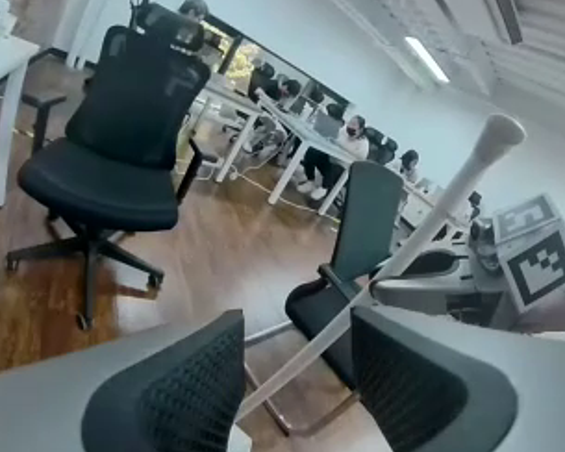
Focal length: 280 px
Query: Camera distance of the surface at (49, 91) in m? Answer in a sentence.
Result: I'd estimate 0.66 m.
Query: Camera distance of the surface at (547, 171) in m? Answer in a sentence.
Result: I'd estimate 3.11 m.
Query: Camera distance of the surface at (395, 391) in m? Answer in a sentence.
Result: I'd estimate 0.09 m.
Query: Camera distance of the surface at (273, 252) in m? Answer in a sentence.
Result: I'd estimate 2.03 m.
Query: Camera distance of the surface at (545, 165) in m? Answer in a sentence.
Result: I'd estimate 3.12 m.
